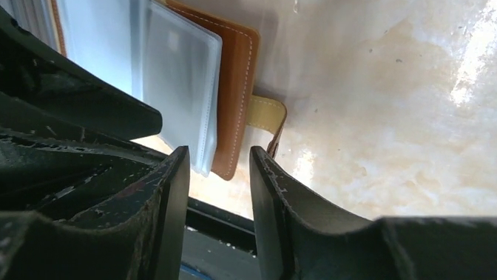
At what distance from the camera does the wallet at 176,59 appear?
0.179 metres.

how far sideways is the wallet at 176,59 from the tool tip
0.025 metres left.

